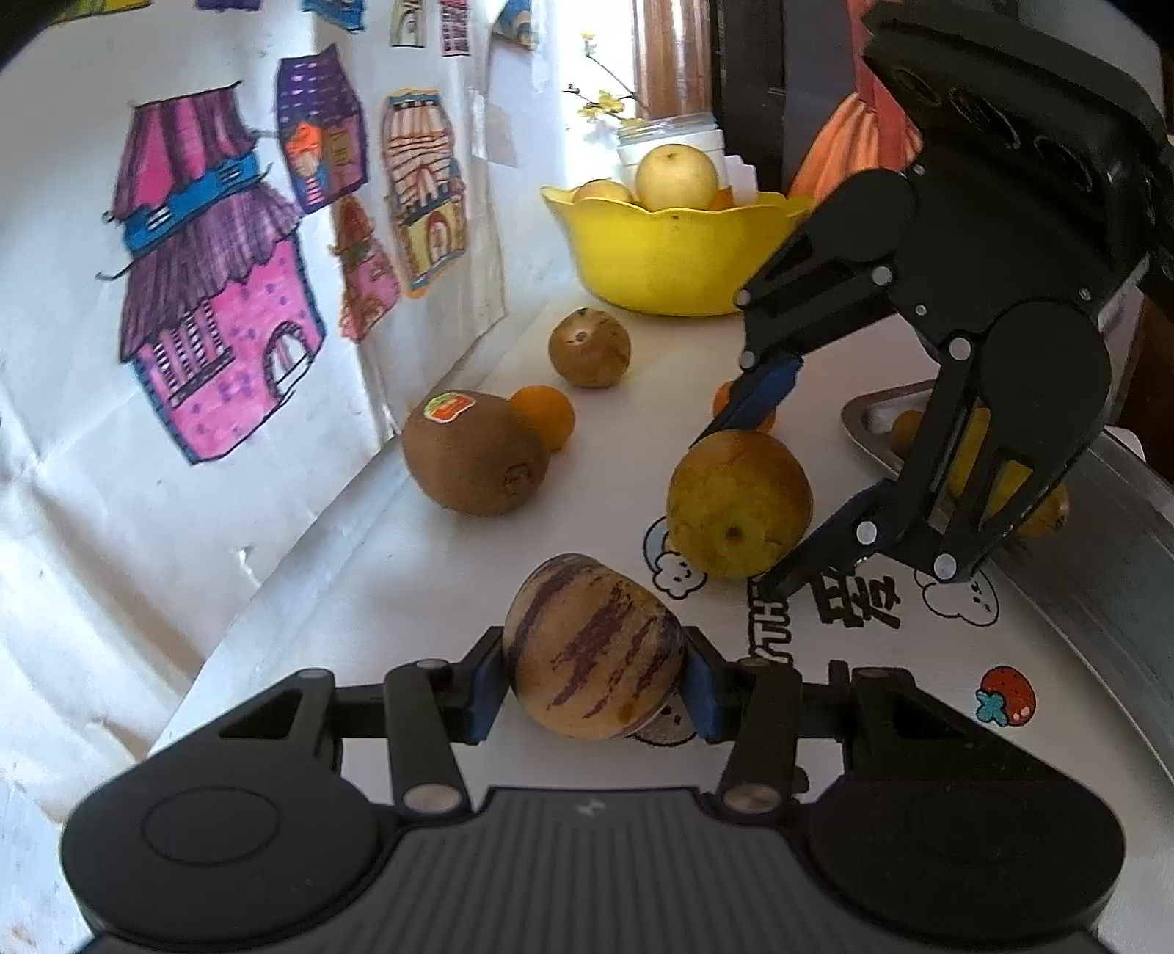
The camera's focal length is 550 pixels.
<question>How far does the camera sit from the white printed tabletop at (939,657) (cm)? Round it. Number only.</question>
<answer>16</answer>
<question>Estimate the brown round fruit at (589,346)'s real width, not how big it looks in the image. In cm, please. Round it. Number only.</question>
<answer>5</answer>
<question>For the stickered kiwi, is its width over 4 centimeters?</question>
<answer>yes</answer>
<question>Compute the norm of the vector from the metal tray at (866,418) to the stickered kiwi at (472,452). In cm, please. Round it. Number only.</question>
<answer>21</answer>
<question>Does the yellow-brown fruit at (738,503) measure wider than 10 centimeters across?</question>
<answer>no</answer>
